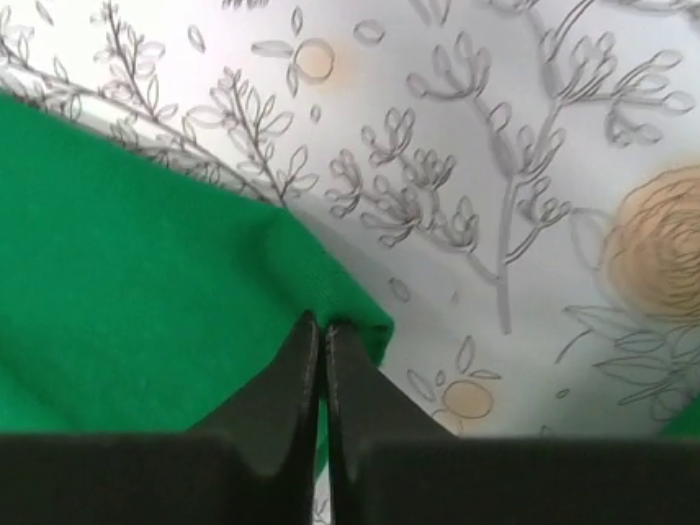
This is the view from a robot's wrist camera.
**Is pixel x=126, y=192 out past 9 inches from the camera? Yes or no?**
no

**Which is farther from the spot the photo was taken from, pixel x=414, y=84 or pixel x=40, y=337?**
pixel x=40, y=337

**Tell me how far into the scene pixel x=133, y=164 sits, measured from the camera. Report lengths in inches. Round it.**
6 inches

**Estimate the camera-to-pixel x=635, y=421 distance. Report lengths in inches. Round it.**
7 inches

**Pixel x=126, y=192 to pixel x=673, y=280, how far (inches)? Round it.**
5 inches

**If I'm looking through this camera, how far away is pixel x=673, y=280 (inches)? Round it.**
6 inches

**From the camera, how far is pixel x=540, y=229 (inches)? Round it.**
6 inches

